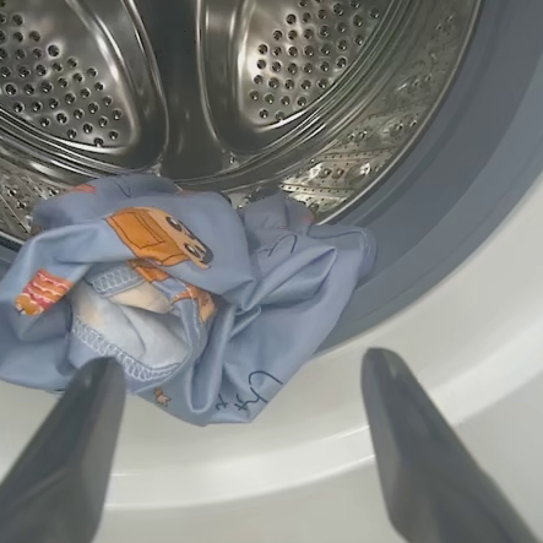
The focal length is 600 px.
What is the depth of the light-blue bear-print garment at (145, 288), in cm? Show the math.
Real span ≈ 12.9 cm
Edge pixels: (17, 259), (330, 330)
Span in pixels = √((330 - 17)² + (330 - 259)²) = 321 px
Distance from the camera = focal length · real span / span in pixels = 600 · 12.9 / 321 = 24.1 cm
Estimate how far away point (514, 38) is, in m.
0.224
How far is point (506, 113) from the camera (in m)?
0.232
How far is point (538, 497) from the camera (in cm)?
38.4
